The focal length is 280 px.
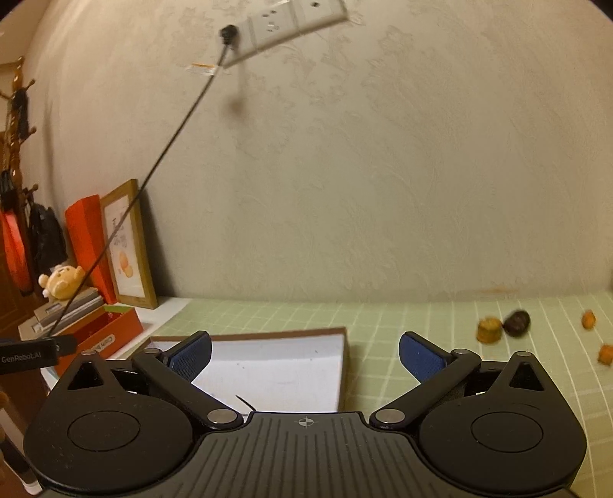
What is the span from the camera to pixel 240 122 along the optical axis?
0.488 m

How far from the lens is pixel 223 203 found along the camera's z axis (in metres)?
0.568

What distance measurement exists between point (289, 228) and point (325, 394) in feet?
1.027

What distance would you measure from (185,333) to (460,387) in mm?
525

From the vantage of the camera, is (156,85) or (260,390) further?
(156,85)

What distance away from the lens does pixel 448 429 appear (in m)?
0.049

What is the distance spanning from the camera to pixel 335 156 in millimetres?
442

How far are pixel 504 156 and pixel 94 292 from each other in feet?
3.675

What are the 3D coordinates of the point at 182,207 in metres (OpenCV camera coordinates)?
(-0.289, -0.130, 0.623)

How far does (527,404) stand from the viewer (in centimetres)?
4.9

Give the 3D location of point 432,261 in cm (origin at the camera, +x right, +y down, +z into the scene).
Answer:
(20.5, -0.2, 43.3)

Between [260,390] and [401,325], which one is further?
[401,325]

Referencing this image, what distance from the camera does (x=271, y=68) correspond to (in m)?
0.424

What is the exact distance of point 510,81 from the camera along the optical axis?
0.275m

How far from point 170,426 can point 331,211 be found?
45.2 cm

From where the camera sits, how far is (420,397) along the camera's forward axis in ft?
0.211

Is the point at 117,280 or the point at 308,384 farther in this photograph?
the point at 117,280

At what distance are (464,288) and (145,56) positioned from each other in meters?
0.907

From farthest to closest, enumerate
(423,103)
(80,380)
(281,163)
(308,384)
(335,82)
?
(281,163), (335,82), (423,103), (308,384), (80,380)

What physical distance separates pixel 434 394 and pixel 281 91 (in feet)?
1.650

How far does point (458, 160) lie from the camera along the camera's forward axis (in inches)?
14.27

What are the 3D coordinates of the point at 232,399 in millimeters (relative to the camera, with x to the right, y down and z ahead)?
(-89, 168, 317)

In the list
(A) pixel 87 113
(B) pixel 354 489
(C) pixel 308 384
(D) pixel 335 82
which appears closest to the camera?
(B) pixel 354 489
